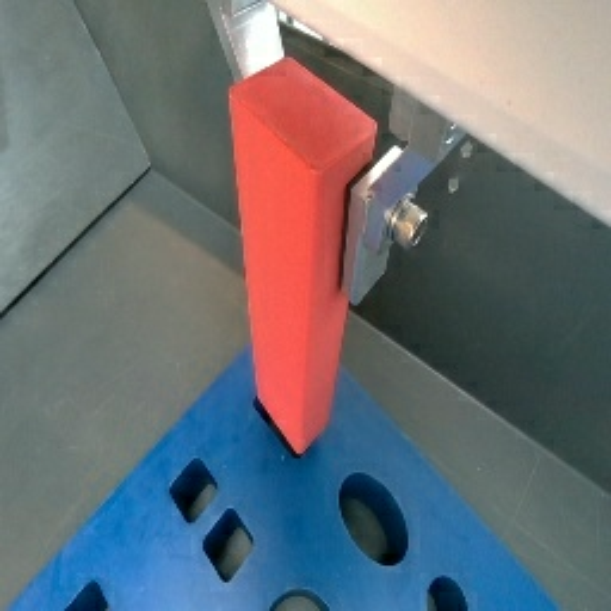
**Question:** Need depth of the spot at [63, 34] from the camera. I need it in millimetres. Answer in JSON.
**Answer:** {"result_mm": 367}

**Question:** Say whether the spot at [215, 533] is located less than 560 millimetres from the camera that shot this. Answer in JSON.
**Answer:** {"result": true}

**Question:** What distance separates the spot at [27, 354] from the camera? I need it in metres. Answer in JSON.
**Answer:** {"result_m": 0.316}

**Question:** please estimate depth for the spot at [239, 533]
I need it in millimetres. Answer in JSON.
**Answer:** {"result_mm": 257}

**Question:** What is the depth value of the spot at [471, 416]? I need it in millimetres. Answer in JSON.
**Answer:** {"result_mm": 304}

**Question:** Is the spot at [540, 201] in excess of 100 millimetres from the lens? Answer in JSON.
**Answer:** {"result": true}

